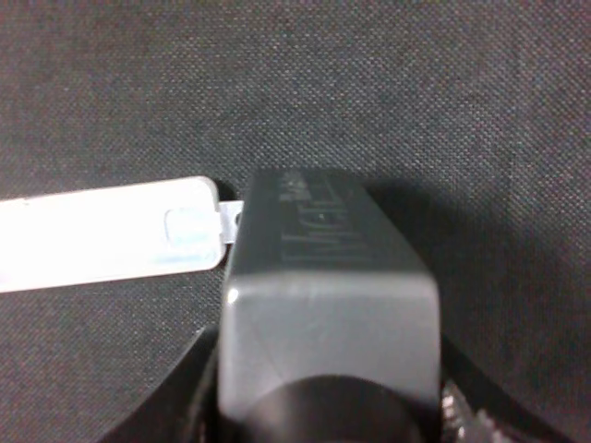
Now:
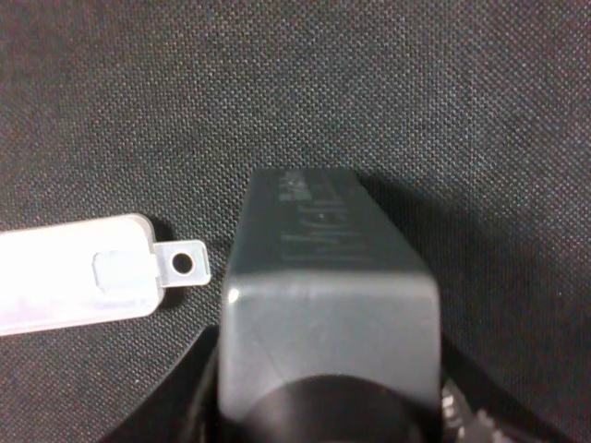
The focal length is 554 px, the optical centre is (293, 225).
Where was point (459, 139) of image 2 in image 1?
[508, 112]
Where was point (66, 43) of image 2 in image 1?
[145, 18]
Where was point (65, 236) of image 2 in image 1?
[140, 193]
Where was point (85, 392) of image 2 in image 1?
[150, 340]
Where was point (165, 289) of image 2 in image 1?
[227, 245]
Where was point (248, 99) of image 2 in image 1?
[309, 71]
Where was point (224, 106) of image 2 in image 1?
[286, 77]
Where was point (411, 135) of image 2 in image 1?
[462, 107]
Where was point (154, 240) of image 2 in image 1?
[219, 200]
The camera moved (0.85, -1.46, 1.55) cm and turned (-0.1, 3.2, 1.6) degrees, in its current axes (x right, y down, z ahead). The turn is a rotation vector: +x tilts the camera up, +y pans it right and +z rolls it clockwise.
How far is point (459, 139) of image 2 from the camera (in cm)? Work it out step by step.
Match in image 1: (508, 112)
Lens distortion: small
Corrected for the turn = (508, 112) rotated by (0.1, -3.2, -1.6) degrees = (470, 108)
Disparity in y = 108 - 139 = -31 px
Pixels from centre = 108 - 225 = -117 px
Depth = (focal length * move down - pixels from centre * move ahead) / disparity = (554 * (-1.46) - (-117) * 1.55) / (-31) = (-808.84 - (-181.35)) / (-31) = -627.49 / (-31) = 20.2 cm
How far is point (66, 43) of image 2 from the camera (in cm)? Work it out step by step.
Match in image 1: (145, 18)
Lens distortion: small
Corrected for the turn = (145, 18) rotated by (0.1, -3.2, -1.6) degrees = (105, 18)
Disparity in x = 105 - 66 = 39 px
Pixels from centre = 105 - 293 = -188 px
Depth = (focal length * move right - pixels from centre * move ahead) / disparity = (554 * 0.85 - (-188) * 1.55) / 39 = (470.9 - (-291.4)) / 39 = 762.3 / 39 = 19.5 cm
